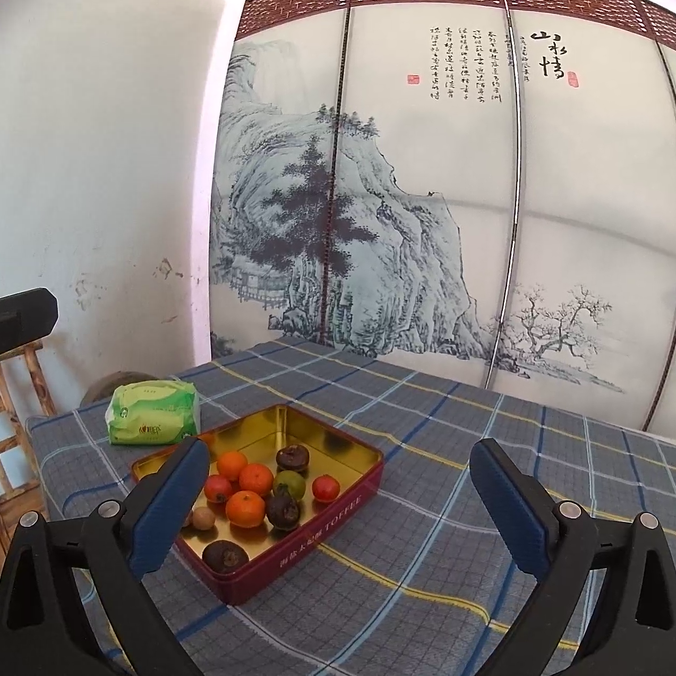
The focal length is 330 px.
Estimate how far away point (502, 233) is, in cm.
69.6
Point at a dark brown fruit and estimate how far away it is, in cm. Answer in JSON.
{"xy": [293, 459], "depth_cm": 37.9}
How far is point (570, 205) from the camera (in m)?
0.585
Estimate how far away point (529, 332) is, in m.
0.716
